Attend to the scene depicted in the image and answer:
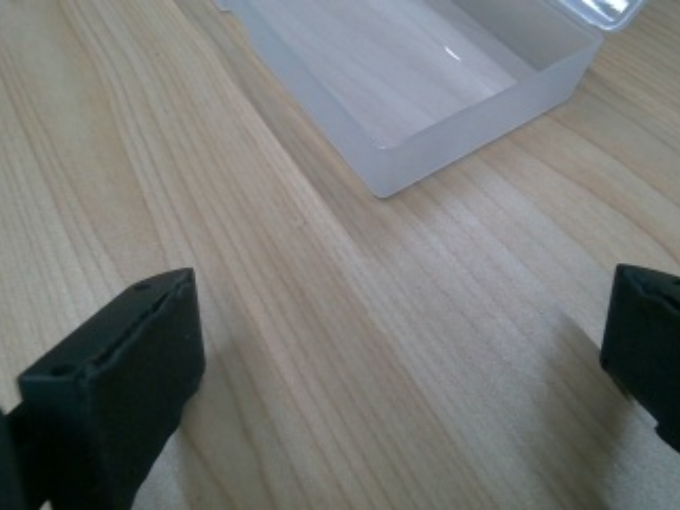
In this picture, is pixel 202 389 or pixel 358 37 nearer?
pixel 202 389

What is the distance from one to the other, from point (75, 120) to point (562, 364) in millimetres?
142

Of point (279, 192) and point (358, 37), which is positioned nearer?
point (279, 192)

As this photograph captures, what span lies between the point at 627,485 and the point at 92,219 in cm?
13.1

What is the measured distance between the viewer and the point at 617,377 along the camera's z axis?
0.297ft

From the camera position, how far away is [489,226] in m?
0.111

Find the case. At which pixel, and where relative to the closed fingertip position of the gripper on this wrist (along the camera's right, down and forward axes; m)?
[421, 73], offset (0.011, -0.061, 0.026)

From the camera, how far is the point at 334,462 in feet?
0.289

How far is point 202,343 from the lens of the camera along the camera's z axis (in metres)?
0.098

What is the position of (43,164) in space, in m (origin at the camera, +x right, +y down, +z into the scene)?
(-0.080, -0.024, 0.127)

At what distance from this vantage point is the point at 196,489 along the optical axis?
0.087 meters

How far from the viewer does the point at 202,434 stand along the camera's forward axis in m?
0.092

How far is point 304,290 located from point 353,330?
0.015 metres

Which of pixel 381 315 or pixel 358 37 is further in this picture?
pixel 358 37

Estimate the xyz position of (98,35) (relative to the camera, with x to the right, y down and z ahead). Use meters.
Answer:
(-0.078, -0.071, 0.152)

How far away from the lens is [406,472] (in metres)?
0.086

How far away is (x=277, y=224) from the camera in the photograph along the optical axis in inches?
4.51
